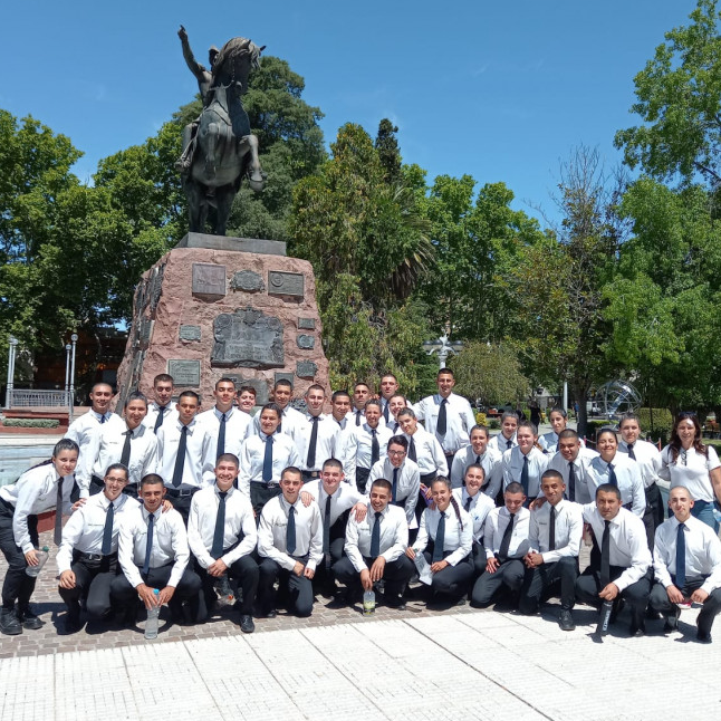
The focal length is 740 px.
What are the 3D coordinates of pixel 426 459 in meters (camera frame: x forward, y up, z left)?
(6.80, -0.91, -0.61)

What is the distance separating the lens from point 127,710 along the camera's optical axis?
3705 millimetres

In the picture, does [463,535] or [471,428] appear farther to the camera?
[471,428]

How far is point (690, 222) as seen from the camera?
20069mm

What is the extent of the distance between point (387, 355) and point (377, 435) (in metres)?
17.3

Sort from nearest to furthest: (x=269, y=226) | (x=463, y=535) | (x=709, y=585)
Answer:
(x=709, y=585), (x=463, y=535), (x=269, y=226)

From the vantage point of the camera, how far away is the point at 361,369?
23.1m

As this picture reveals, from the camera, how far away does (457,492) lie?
6.26 meters

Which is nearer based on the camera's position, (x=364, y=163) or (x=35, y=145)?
(x=364, y=163)

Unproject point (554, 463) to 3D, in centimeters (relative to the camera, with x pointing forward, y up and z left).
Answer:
(641, -90, -168)

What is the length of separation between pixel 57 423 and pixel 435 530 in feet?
71.6

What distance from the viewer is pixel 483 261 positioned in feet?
129

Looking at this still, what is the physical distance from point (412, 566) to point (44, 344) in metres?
33.2

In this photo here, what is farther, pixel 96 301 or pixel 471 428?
pixel 96 301

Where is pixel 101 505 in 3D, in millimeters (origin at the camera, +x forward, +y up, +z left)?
(5123, -998, 1793)

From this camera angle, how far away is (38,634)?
490cm

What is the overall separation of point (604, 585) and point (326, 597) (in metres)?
2.18

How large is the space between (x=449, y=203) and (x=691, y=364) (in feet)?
73.6

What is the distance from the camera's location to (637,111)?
2436 cm

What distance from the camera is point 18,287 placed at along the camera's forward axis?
1267 inches

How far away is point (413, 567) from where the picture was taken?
570 centimetres

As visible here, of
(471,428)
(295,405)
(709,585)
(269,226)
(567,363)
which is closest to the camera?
(709,585)

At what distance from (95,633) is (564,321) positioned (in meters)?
18.4
